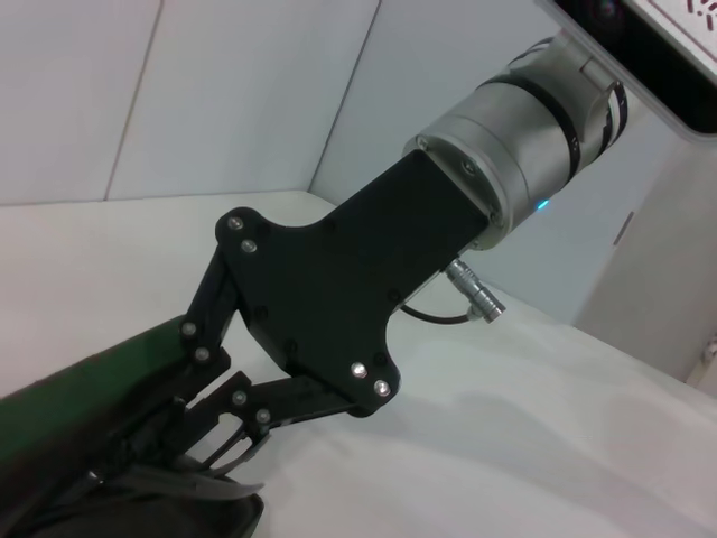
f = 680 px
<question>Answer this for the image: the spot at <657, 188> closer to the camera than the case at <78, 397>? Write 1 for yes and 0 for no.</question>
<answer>0</answer>
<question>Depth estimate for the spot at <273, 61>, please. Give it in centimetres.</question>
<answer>72.3 centimetres</answer>
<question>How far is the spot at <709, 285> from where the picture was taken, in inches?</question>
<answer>62.0 inches</answer>
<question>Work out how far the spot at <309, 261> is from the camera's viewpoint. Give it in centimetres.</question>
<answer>24.0 centimetres</answer>
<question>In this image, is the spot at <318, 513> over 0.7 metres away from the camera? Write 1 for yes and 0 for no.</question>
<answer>0</answer>
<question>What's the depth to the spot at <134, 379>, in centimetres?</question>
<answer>22.6 centimetres</answer>
